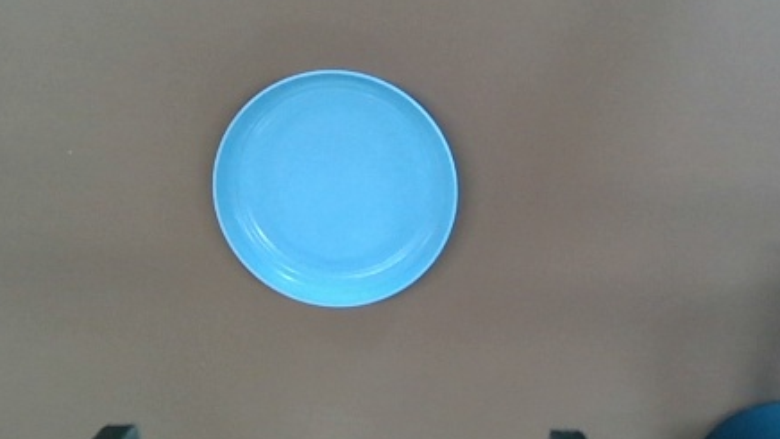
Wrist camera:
Input: Estimate the blue plate's real width, not how big it looks in the image.
Output: 20.1 centimeters
Input: Report the depth value at the blue plate.
Output: 57.6 centimeters
